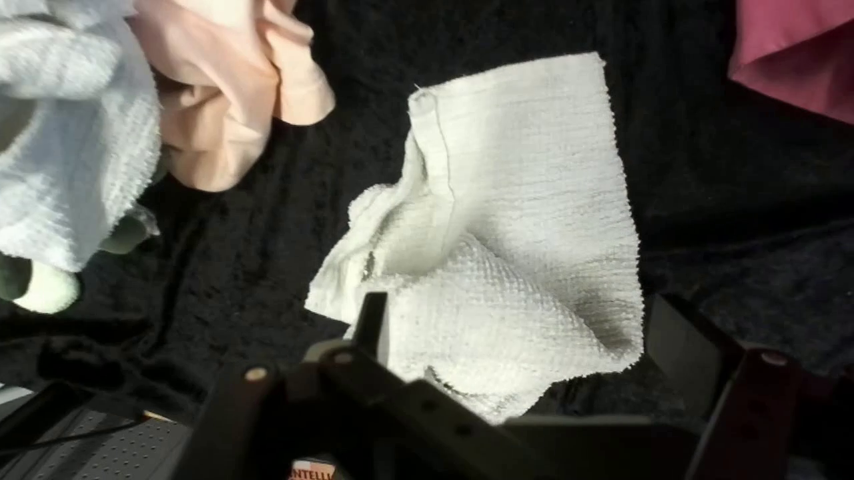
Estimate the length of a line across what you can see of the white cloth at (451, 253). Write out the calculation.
Physical span ≈ 19.8 cm
Endpoints: (313, 280), (631, 219)
Apparent span = √((631 − 313)² + (280 − 219)²) = 324 px
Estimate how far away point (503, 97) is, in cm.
24.9
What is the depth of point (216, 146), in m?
0.287
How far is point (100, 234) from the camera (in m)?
0.262
